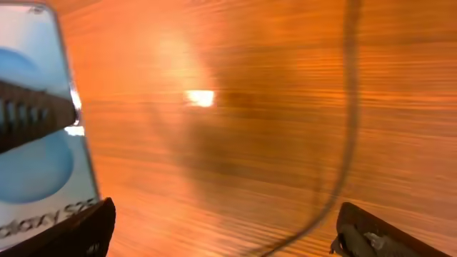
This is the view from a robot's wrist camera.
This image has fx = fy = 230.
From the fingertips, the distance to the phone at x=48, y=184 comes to 0.123 m.
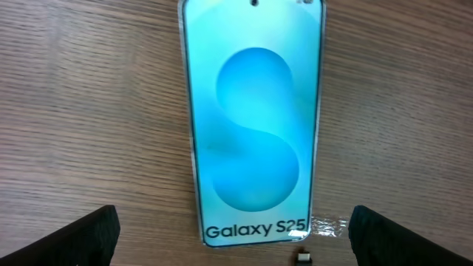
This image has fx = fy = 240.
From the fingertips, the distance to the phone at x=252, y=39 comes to 0.083 m.
